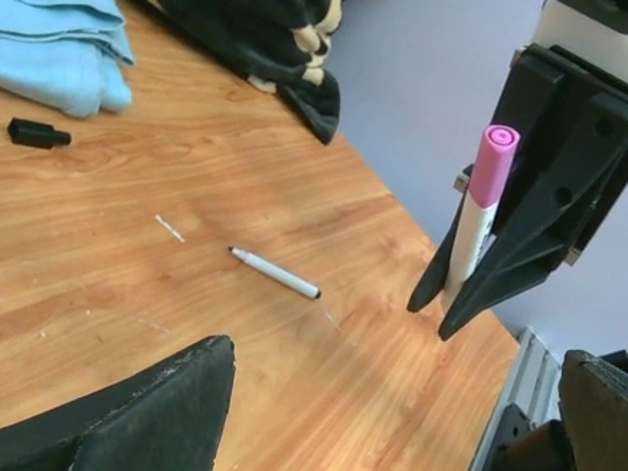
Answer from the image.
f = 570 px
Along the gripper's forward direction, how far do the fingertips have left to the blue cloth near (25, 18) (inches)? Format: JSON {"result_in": 11.5}
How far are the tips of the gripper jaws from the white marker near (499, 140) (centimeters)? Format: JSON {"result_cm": 8.4}
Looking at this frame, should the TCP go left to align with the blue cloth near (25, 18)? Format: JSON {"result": true}
